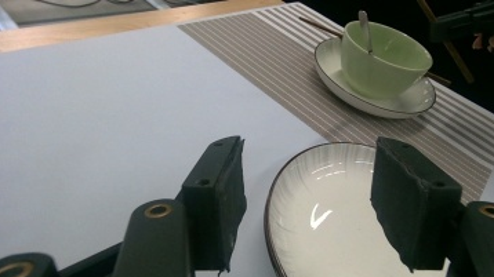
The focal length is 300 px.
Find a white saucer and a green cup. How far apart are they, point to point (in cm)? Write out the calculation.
White saucer: at (413, 102), depth ~ 41.3 cm
Green cup: at (381, 72), depth ~ 36.0 cm
Gap in the image plane ~ 6.6 cm
Depth gap = 41.3 - 36.0 = 5.3 cm
Straight-line distance = sqrt(gap in the image plane**2 + depth gap**2) = sqrt(6.6**2 + 5.3**2) = 8.5 cm
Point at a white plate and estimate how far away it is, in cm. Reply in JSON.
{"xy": [336, 258], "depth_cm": 22.9}
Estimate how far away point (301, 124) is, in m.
0.345
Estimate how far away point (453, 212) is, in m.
0.077
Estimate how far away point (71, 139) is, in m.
0.253
